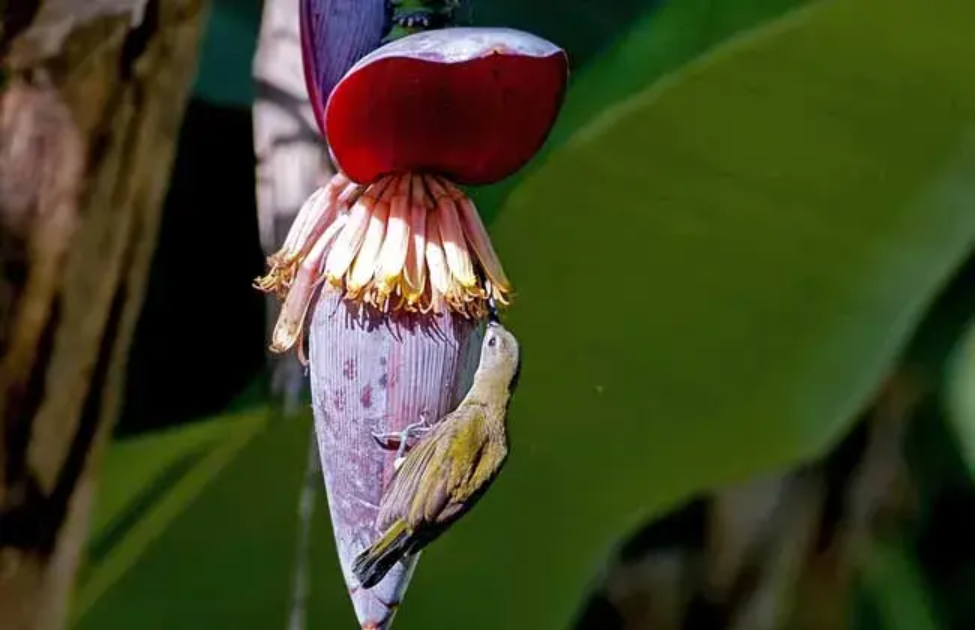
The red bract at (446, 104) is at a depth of 83.2 cm.
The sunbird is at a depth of 85.0 cm.
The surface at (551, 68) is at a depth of 81.6 cm.
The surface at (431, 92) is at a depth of 82.2 cm.
